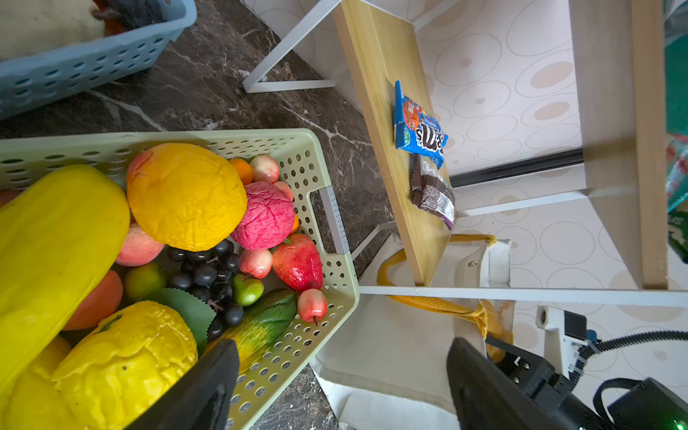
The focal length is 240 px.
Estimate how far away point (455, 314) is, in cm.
25.6
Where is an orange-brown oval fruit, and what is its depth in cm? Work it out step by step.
Position in the image: (185, 187)
Edge pixels: (169, 244), (201, 147)
Apparent size = sqrt((201 - 169)**2 + (244 - 147)**2) = 102 px
Real size ~ 6.5 cm
Distance = focal length * real size / apparent size = 240 * 6.5 / 102 = 15.3 cm
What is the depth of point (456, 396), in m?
0.09
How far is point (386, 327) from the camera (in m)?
0.33
